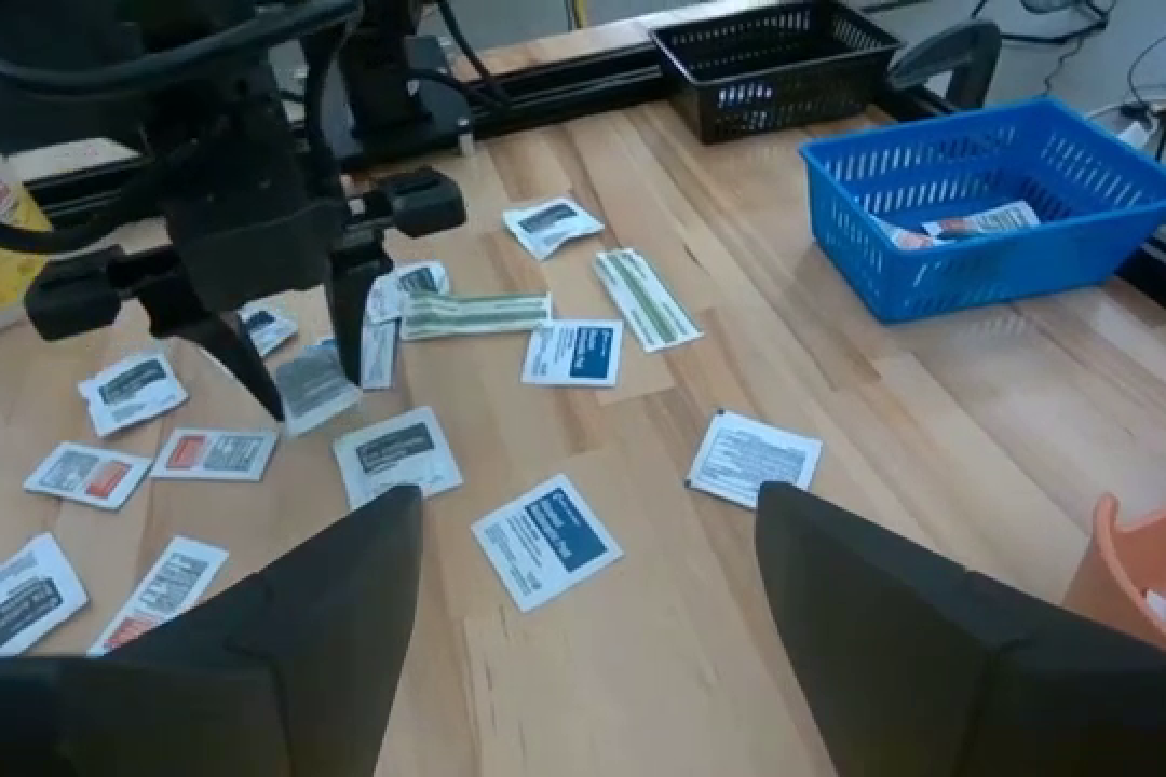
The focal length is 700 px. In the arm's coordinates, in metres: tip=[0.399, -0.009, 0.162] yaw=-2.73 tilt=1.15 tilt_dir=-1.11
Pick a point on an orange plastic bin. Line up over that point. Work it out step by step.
Orange plastic bin: at (1162, 553)
Going straight down, the gripper lands: below the picture
Error right in the picture ≈ 0.194 m
Error up in the picture ≈ 0.067 m
Picture right, in the arm's axes = (cos(yaw), sin(yaw)) = (cos(-2.73), sin(-2.73)) = (-0.916, -0.400)
Picture up, in the arm's axes = (-sin(yaw), cos(yaw)) = (0.400, -0.916)
Move = error right * picture right + error up * picture up = 0.194 * (-0.916, -0.400) + 0.067 * (0.400, -0.916) = (-0.151, -0.139) m
New position = tip + move = (0.399, -0.009) + (-0.151, -0.139) = (0.248, -0.148) m
Distance to move = sqrt((-0.151)^2 + (-0.139)^2) = 0.205 m
Already lined up (within 0.02 m)? 0.205 >= 0.02, so no
